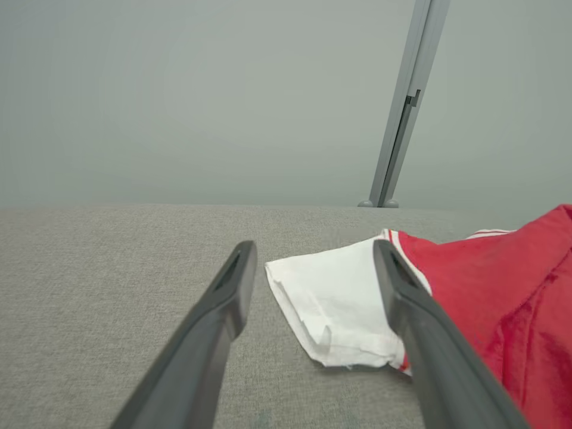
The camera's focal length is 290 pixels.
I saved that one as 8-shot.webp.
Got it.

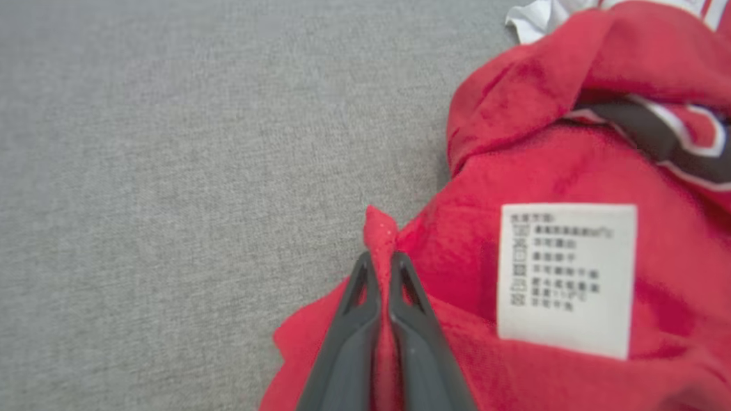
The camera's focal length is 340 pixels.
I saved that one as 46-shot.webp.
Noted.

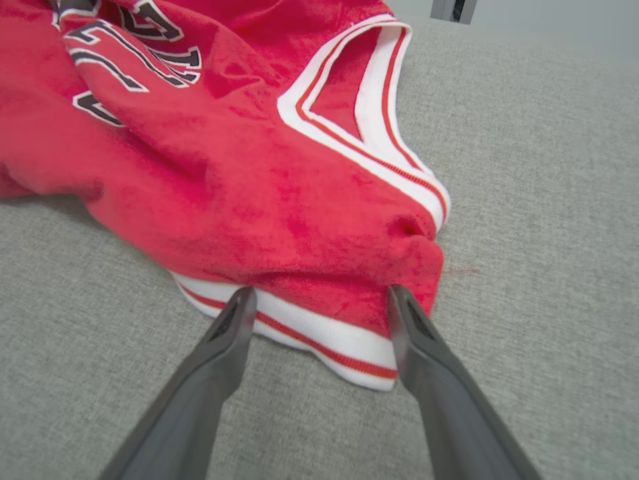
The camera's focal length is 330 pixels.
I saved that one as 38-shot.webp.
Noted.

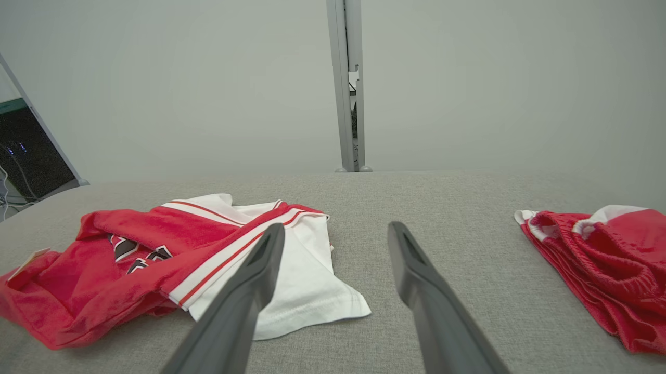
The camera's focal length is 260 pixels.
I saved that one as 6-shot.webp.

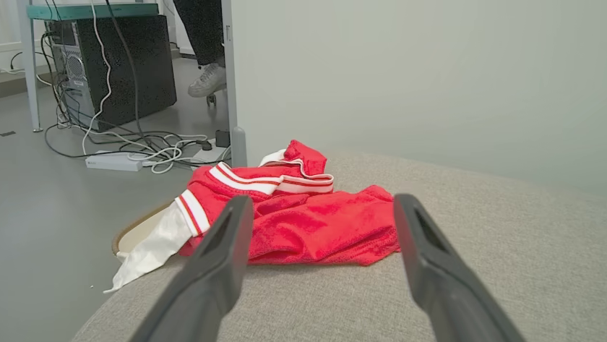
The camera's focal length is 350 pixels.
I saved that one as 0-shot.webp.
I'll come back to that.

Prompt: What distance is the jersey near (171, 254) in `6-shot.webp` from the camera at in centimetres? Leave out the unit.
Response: 23.4

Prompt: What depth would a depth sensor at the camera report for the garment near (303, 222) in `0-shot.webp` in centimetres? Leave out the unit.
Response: 33.1

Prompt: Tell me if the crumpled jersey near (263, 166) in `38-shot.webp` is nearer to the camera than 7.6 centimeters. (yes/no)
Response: No.

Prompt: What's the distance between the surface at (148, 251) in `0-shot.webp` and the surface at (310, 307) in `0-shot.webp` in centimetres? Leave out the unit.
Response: 17.4

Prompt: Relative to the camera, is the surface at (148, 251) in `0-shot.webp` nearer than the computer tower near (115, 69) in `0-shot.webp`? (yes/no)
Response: Yes.

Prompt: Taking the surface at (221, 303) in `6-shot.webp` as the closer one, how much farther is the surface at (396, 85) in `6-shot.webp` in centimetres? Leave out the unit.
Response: 54.8

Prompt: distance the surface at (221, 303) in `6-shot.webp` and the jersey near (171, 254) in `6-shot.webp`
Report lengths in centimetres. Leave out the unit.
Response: 20.4

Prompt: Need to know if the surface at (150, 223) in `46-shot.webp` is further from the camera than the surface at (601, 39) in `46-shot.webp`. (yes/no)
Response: Yes.

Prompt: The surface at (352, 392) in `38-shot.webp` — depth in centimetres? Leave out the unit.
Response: 10.4

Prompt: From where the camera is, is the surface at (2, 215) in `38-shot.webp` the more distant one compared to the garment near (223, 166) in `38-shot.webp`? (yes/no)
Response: Yes.

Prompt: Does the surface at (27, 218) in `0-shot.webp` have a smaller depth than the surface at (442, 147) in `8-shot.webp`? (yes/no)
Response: No.

